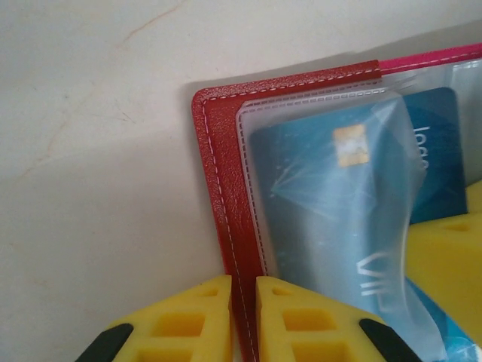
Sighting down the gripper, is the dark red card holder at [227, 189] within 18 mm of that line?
nope
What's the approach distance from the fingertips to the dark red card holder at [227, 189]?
9 mm
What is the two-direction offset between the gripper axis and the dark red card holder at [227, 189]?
left: 6 mm, up: 31 mm
